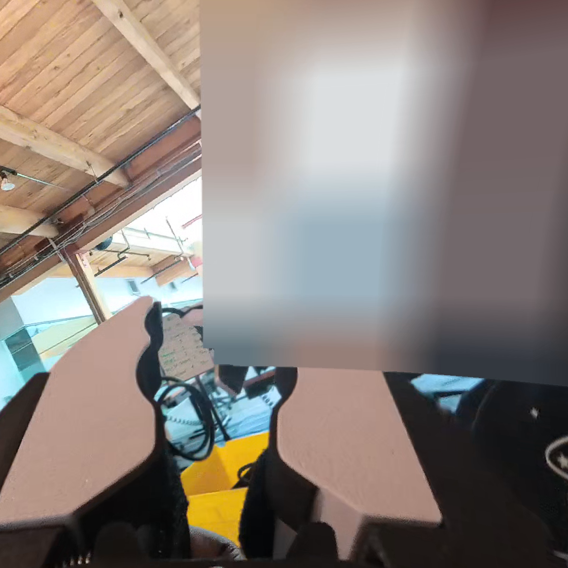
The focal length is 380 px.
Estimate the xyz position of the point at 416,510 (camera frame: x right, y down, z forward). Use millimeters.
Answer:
(21, 38, 63)

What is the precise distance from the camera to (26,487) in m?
0.055

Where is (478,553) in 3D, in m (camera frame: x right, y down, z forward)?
(0.028, 0.041, 0.058)

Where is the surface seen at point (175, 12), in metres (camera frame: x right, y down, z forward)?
(-0.897, -2.082, 3.162)

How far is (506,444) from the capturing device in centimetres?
34.7

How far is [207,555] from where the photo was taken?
0.227 meters

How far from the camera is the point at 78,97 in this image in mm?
3324

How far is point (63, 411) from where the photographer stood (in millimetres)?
71

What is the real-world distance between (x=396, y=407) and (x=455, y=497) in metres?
0.021

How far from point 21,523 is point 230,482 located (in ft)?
2.694

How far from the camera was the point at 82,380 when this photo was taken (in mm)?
81

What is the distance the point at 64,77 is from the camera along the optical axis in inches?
120.44

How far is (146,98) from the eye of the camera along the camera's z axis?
3863 millimetres

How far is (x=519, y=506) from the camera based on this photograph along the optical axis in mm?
67
